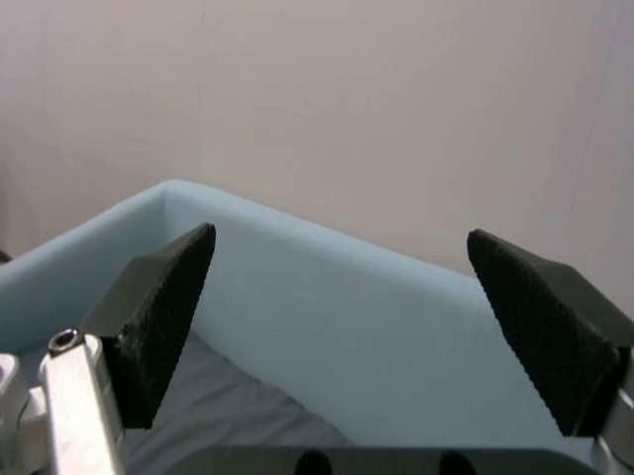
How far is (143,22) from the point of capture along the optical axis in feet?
4.025

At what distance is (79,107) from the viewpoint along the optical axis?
1487 millimetres

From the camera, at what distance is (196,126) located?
112.8cm

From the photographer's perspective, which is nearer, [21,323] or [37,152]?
[21,323]

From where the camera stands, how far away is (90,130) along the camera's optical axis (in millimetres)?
1461

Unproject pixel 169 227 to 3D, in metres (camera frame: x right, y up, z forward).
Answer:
(-0.484, 0.033, 1.080)

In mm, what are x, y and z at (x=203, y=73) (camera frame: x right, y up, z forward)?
(-375, 427, 1091)

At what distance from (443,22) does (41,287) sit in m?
1.013

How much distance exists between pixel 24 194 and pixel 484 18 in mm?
2355

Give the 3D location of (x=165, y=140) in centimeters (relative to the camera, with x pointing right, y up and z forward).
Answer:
(-56.1, 28.7, 121.7)

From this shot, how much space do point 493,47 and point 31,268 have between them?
106.6 cm

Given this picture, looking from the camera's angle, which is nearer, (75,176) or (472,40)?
(472,40)

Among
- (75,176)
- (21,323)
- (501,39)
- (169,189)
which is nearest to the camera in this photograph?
(501,39)

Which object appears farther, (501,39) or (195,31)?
(195,31)

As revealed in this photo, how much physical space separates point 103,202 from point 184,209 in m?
0.671

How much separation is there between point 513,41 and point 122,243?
1.032 m

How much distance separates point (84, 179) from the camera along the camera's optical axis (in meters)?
1.521

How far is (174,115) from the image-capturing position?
1.182 meters

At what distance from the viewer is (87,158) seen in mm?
1496

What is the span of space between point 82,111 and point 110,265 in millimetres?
878

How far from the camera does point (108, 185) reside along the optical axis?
56.33 inches

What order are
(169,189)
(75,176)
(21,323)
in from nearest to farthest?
(21,323), (169,189), (75,176)

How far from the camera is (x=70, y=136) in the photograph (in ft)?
5.083
